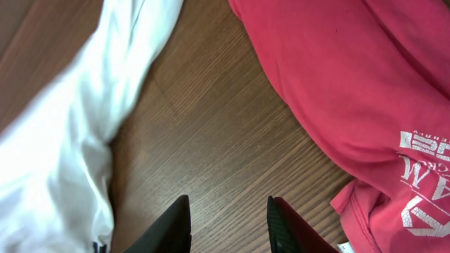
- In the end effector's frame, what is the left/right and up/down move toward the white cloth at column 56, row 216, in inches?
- 10.7 in left; 8.4 in down.
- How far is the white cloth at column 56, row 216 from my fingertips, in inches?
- Approximately 15.6 in.
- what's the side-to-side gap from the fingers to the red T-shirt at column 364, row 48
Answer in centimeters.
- 11.6 cm right.
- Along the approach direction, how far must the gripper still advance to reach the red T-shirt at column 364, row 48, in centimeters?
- Approximately 15.1 cm.
